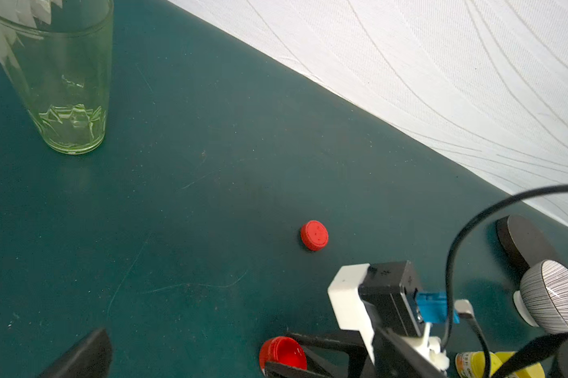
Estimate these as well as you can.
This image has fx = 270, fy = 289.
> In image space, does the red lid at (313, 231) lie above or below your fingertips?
above
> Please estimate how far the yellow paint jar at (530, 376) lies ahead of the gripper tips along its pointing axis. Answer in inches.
4.9
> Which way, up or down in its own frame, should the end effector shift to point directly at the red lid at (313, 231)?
down
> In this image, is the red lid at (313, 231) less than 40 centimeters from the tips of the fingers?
yes
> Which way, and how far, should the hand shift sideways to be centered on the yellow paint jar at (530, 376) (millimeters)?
330 to the right
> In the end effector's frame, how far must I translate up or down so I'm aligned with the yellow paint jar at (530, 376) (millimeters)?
228 down
